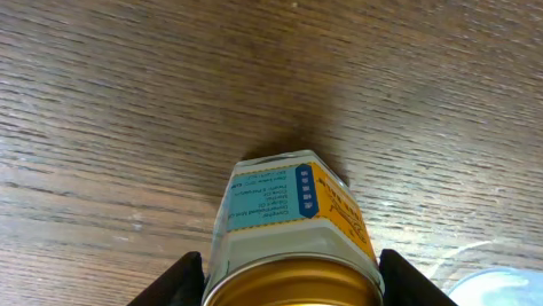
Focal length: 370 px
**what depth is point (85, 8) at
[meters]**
That's 0.090 meters.

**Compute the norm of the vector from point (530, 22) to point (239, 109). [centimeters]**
~8.0 centimeters

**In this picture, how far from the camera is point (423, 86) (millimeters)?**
I'd estimate 100 millimeters.

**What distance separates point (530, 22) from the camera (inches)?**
Maybe 3.6 inches.

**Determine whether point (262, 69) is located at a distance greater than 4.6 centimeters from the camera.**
yes

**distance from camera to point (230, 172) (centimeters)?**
It's 11.5 centimeters away.

